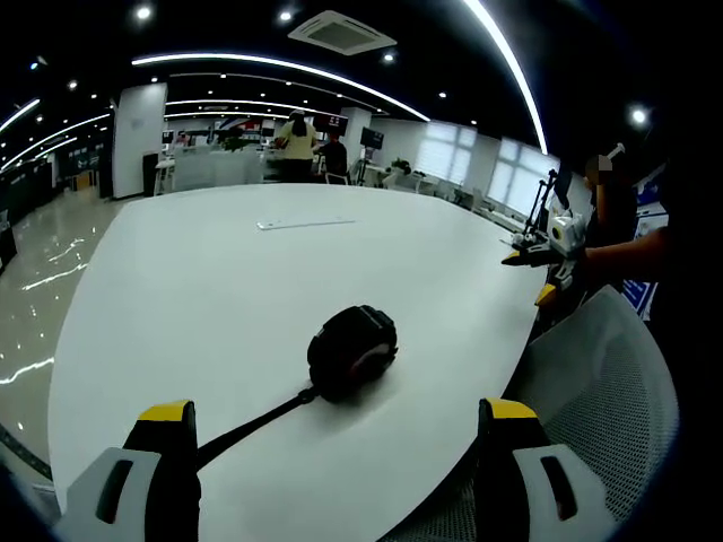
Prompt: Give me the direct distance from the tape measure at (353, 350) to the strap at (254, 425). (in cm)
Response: approx. 12 cm

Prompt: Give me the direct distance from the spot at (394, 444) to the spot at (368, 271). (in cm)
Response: approx. 33 cm

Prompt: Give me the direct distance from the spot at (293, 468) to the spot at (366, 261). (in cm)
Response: approx. 41 cm

